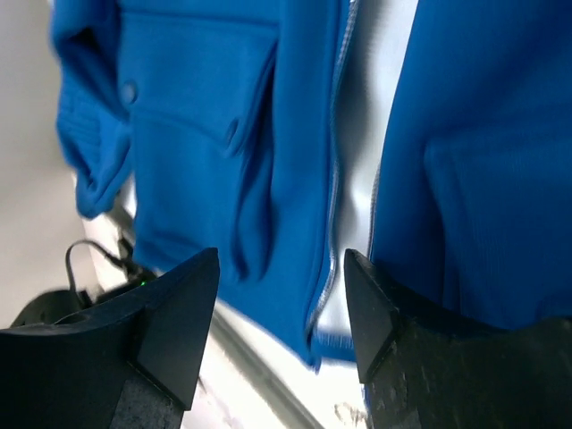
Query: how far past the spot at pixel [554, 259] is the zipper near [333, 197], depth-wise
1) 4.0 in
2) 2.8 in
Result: 2
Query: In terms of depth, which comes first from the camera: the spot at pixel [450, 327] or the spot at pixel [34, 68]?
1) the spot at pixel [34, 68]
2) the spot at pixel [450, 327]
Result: 2
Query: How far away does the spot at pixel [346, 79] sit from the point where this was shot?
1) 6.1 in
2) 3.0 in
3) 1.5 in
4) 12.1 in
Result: 1
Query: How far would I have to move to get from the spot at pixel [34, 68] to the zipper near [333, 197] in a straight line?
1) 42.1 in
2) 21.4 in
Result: 2
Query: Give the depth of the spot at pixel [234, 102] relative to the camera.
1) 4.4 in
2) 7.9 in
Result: 2
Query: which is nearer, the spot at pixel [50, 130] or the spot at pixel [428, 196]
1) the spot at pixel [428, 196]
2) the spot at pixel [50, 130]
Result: 1
